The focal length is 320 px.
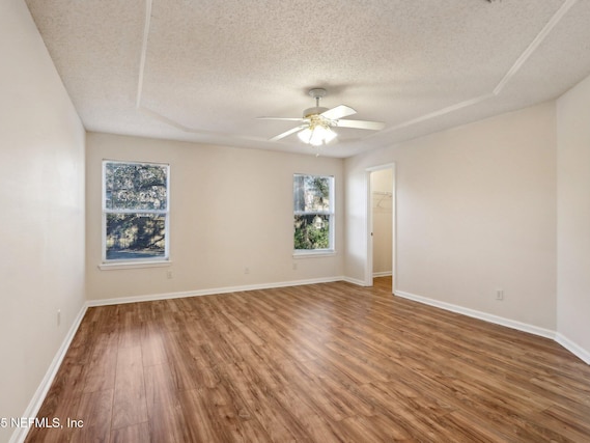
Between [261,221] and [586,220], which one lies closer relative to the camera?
[586,220]

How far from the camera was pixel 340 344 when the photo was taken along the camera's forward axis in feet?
10.6

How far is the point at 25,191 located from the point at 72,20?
116 centimetres

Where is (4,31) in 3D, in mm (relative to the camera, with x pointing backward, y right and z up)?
(-1675, -1473, 963)

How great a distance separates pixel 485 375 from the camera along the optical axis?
2.55 meters

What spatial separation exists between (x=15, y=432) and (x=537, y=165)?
15.8 feet

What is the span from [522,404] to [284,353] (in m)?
1.85

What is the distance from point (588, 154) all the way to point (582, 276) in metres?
1.10

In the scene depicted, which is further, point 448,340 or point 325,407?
point 448,340

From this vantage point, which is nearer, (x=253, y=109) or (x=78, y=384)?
(x=78, y=384)

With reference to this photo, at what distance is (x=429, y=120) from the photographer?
13.6 ft

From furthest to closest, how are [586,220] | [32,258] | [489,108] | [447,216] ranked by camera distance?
[447,216] > [489,108] > [586,220] > [32,258]

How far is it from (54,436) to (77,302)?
93.5 inches

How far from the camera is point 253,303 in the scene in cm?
486

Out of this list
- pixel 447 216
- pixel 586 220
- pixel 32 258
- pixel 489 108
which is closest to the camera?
pixel 32 258

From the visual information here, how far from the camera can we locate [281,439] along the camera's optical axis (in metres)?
1.84

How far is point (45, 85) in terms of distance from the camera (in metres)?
2.44

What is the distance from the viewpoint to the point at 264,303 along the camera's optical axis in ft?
16.0

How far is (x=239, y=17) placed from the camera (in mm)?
2077

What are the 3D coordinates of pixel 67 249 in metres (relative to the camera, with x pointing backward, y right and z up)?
(-3.27, -2.26, -0.28)

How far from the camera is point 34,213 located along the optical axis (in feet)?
7.09

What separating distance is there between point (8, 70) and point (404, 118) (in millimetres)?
3817

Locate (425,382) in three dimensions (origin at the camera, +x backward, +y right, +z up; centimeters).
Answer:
(-245, 100, -123)
